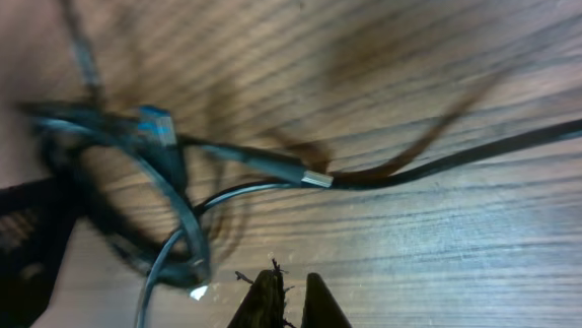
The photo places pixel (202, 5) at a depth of 14.0 centimeters.
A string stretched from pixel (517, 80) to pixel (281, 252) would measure 13.4 centimeters.
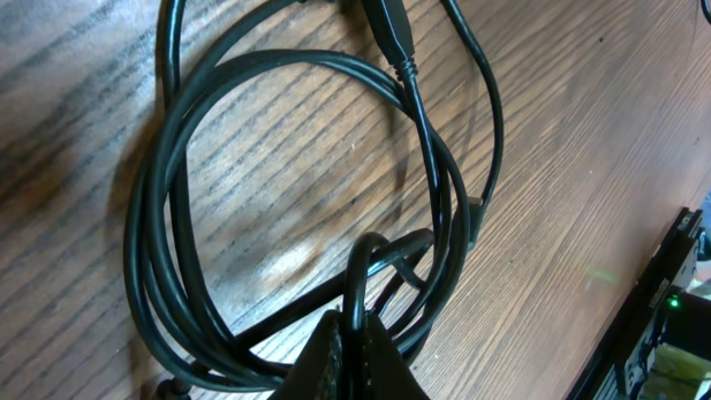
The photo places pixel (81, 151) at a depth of 10.3 centimeters.
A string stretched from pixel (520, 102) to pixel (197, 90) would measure 18.2 centimeters.
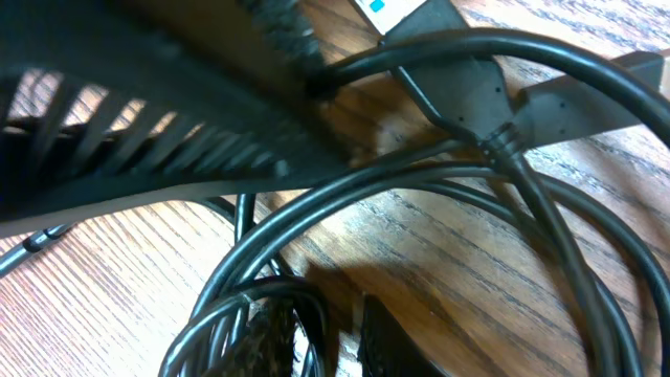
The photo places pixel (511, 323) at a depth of 8.8 centimeters.
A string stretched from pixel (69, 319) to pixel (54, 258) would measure 2.5 centimeters.
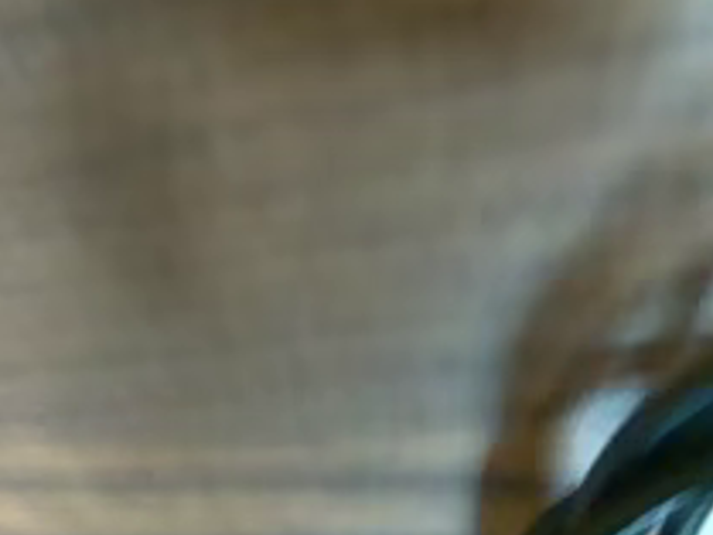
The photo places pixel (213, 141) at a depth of 12.0 centimeters.
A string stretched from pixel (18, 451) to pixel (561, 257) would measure 7.1 centimeters.
